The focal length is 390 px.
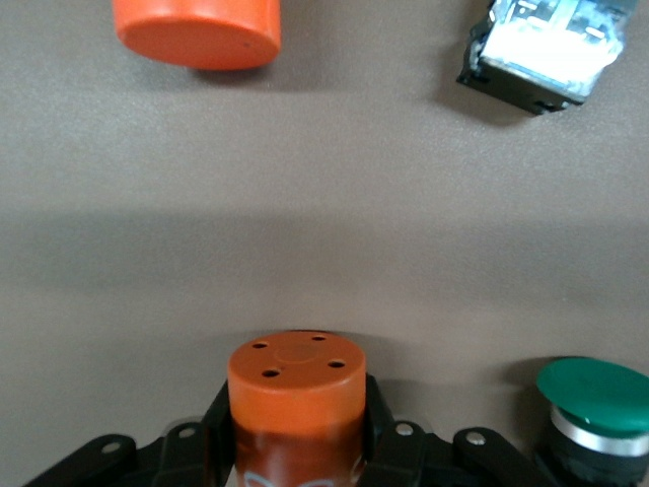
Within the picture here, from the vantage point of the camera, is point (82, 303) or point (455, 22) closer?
point (455, 22)

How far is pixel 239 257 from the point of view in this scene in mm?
148

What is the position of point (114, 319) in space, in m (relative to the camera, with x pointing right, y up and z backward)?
(-0.085, -0.028, -0.155)

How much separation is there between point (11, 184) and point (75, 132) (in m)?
0.033

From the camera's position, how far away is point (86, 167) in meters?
0.145

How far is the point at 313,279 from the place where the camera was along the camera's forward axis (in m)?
0.148

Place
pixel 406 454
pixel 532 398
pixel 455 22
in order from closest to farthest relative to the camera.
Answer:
pixel 406 454
pixel 455 22
pixel 532 398

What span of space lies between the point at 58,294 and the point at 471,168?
165 millimetres

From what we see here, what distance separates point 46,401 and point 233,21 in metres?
0.166

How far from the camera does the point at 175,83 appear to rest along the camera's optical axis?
13.8 cm

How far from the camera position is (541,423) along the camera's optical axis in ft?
0.506

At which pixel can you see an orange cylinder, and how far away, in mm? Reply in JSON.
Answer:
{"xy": [296, 391], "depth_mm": 109}

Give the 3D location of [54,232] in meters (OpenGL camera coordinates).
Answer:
(-0.105, 0.006, -0.150)

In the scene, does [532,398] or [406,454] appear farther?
[532,398]

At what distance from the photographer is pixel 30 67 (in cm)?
14.0

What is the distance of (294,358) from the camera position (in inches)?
5.03

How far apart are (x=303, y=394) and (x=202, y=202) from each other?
3.09 inches

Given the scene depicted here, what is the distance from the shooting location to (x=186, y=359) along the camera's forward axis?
0.156 meters
